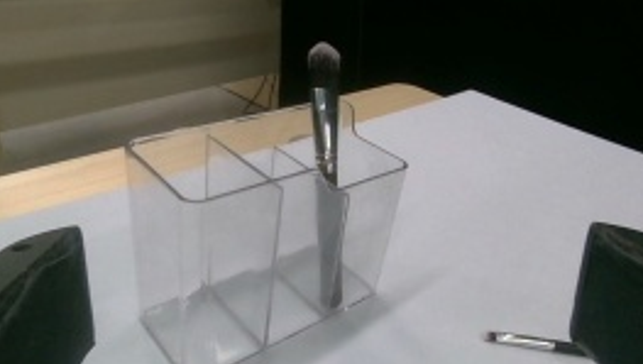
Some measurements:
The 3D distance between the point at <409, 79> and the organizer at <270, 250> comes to 124.0 cm.
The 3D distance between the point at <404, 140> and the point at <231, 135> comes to 28.2 cm.
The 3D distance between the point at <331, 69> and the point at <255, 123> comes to 5.3 cm.
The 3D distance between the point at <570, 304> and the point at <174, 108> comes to 184.2 cm.
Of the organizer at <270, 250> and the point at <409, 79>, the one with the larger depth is the point at <409, 79>.
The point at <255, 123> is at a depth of 26.9 cm.
